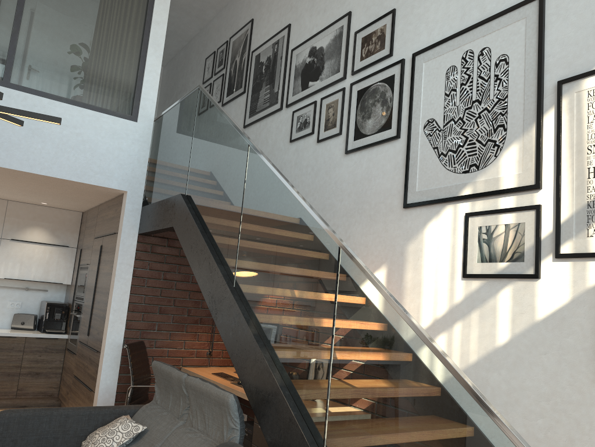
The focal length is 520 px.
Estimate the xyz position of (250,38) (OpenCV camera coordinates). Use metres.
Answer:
(-0.59, -2.32, 6.47)

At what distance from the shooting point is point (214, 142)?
3.89 m

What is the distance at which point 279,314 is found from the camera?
2.75m

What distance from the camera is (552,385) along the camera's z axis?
8.66 ft

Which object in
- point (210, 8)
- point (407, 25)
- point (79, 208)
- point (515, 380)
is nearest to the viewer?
point (515, 380)

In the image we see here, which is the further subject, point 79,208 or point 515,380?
point 79,208

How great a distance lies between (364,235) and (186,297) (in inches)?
84.7

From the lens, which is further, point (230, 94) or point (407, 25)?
point (230, 94)

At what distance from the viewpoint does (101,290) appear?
524cm

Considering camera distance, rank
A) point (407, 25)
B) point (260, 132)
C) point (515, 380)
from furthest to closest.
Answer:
point (260, 132) > point (407, 25) > point (515, 380)

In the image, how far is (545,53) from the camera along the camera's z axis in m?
2.98

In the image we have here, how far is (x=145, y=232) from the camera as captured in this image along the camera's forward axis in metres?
4.85

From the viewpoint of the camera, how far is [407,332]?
6.47ft

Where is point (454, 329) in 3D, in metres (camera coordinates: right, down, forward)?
(0.97, 0.66, 3.20)

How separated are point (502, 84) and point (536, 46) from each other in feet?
0.89

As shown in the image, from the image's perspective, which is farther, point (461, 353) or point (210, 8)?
point (210, 8)

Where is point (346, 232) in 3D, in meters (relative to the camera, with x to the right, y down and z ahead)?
(0.40, 0.07, 4.25)

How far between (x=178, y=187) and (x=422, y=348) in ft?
9.89

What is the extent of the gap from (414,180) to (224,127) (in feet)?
4.68

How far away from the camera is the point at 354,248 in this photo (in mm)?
4130

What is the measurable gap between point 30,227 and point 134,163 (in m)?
2.24

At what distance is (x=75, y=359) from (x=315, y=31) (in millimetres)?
4366

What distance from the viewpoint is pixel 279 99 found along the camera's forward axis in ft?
18.2
